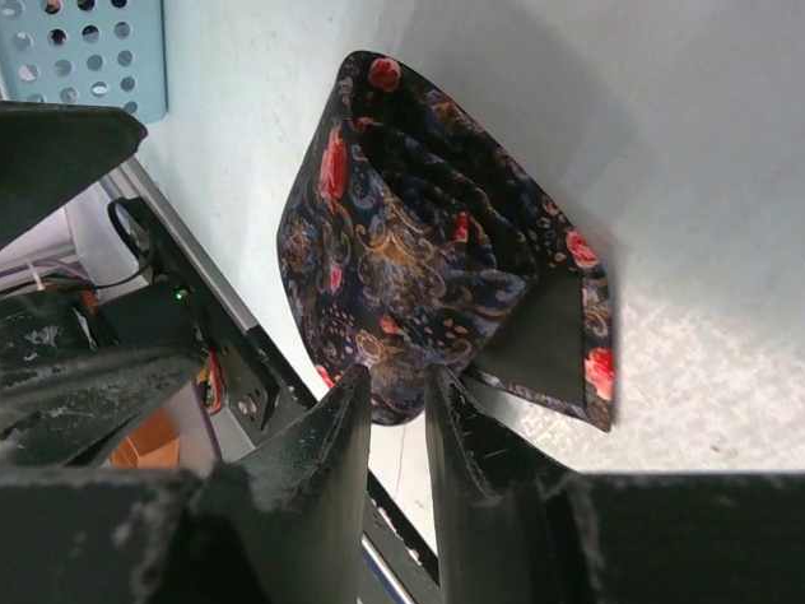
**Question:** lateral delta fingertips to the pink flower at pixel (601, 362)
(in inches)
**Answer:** Right: 2.4 in

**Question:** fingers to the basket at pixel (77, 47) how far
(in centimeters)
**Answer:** Around 24.1 cm

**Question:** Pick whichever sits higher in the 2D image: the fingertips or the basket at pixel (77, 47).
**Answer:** The basket at pixel (77, 47)

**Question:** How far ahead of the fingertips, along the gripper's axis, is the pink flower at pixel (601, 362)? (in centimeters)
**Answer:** Around 1.0 cm

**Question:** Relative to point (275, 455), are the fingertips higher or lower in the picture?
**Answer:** Higher

